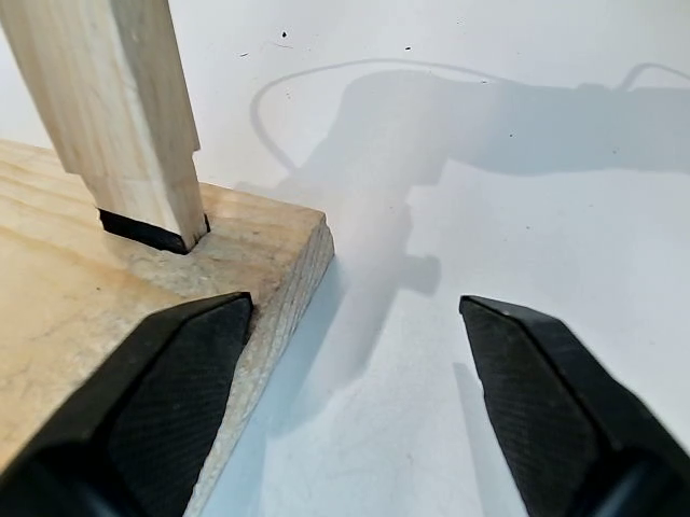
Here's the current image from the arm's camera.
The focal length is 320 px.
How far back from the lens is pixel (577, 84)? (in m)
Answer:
0.199 meters
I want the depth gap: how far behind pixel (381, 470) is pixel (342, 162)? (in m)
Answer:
0.074 meters
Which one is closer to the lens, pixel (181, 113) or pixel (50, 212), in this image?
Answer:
pixel (181, 113)
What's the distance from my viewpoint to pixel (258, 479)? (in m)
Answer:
0.103 meters
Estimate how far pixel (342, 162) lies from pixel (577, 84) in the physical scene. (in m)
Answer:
0.155 meters
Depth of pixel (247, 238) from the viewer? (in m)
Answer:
0.116 meters
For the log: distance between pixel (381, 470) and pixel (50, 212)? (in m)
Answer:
0.154 meters
